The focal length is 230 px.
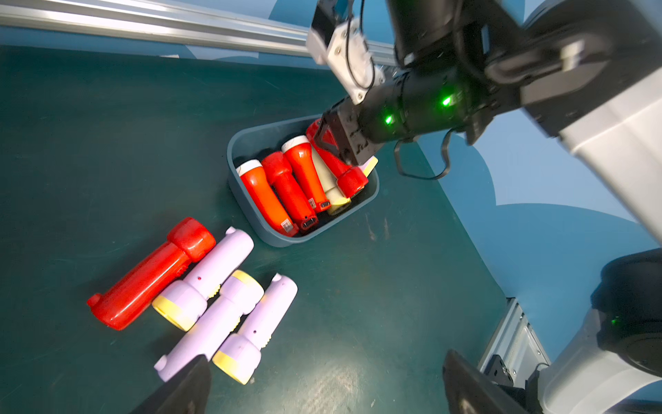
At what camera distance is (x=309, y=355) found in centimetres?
31.9

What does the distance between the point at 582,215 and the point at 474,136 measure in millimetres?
535

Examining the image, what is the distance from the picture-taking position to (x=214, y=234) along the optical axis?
313 mm

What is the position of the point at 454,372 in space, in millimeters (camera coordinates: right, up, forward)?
(45, -52, 82)

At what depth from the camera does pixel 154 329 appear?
250mm

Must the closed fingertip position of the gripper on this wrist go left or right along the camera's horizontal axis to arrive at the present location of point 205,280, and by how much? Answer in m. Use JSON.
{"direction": "left", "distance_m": 0.135}

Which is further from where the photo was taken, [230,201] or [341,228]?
[341,228]

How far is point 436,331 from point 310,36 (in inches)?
19.73

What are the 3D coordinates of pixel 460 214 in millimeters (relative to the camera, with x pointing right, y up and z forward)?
(387, 7, 670)

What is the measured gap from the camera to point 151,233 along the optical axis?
276mm

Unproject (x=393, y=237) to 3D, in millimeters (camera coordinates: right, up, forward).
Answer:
(136, -41, 476)

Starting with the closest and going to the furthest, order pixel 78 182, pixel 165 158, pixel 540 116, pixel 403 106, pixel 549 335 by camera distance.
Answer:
pixel 540 116 < pixel 403 106 < pixel 78 182 < pixel 165 158 < pixel 549 335

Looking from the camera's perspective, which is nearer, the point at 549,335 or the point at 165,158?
the point at 165,158

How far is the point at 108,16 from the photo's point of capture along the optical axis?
27.7 cm

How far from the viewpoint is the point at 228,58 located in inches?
16.53

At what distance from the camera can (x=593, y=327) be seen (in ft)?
0.895

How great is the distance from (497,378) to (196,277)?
2.043ft

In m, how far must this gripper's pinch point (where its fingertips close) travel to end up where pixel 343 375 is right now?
0.291

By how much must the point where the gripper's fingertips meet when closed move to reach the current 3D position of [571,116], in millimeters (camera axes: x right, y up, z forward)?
(155, 111, 52)

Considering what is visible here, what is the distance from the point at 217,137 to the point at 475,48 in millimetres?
338

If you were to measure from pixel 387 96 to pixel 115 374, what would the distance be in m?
0.367

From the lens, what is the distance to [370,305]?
0.396 meters

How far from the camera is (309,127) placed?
36.2 cm

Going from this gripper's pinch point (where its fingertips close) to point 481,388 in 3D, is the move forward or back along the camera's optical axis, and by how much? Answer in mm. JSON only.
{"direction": "back", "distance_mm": 26}

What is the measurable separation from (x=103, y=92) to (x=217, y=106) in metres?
0.136

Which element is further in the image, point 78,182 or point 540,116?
point 78,182

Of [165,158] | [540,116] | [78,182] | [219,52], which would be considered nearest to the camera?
[540,116]
